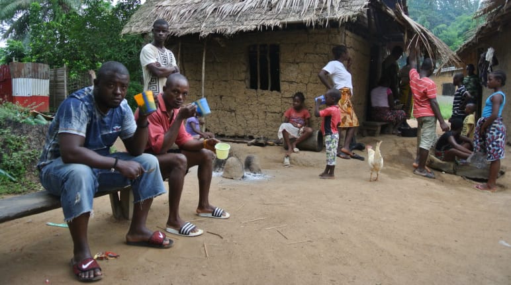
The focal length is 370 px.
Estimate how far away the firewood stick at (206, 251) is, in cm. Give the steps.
Edge pixels: (204, 242), (207, 257)
Actual span ≈ 10.8 cm
Span in pixels = √((207 - 204)² + (257 - 242)²) = 15 px
Depth = focal length × actual span / span in pixels = 370 × 10.8 / 15 = 266.4 cm
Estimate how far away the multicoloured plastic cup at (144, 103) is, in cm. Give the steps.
Edge pixels: (142, 92), (151, 113)
Actual span ≈ 14.5 cm
Span in pixels = √((151 - 142)² + (113 - 92)²) = 23 px
Depth = focal length × actual span / span in pixels = 370 × 14.5 / 23 = 233.3 cm
